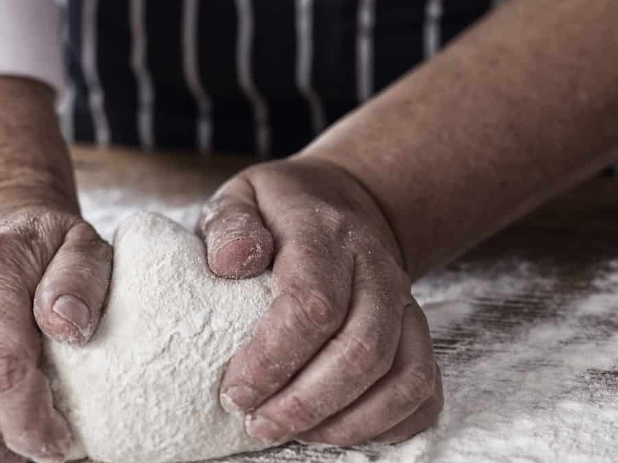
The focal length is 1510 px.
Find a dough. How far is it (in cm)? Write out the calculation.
Location: (157, 353)
Endpoints: (129, 461), (190, 233)
Span in the image = sqrt((190 - 129)^2 + (461 - 233)^2) = 236 px
True span ≈ 9.0 cm
Depth = focal length * true span / span in the image = 1510 * 9.0 / 236 = 57.6 cm
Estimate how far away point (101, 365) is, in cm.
57.0
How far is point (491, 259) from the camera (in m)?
0.745
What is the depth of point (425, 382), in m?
0.576
